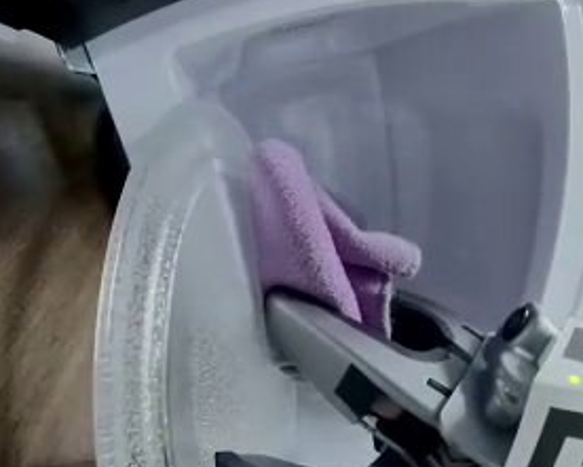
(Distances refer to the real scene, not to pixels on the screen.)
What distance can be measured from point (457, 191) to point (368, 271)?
0.659 feet

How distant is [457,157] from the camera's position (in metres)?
0.304

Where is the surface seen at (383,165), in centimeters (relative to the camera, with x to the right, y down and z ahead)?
(11.1, -8.2, 40.6)

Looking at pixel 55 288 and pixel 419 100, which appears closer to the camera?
pixel 55 288

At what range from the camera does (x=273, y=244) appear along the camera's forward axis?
0.158 metres

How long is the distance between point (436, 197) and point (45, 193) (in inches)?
13.74

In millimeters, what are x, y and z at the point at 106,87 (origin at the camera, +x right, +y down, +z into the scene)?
(-71, -64, 115)

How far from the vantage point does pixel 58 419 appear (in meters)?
0.070

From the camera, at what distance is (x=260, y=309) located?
0.163 m

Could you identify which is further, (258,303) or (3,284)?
(258,303)

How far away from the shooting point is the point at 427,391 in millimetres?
117

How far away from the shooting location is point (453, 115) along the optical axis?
0.953 feet

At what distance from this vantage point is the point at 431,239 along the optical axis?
366 millimetres

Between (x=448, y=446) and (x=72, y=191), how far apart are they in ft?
0.580

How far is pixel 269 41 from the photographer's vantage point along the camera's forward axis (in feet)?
0.959

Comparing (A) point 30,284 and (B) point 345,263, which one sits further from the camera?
(B) point 345,263

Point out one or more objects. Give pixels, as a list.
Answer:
- glass turntable plate (140, 353)

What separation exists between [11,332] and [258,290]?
11.7 cm
